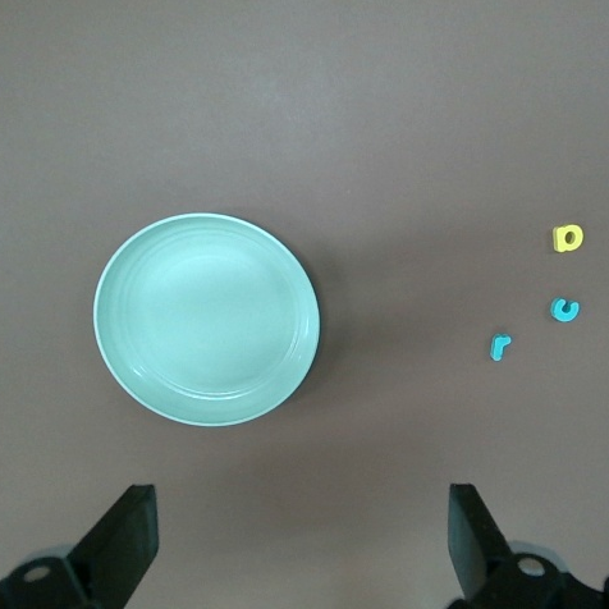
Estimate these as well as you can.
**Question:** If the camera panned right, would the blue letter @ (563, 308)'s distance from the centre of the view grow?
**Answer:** no

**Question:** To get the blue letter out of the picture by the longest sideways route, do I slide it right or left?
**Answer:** left

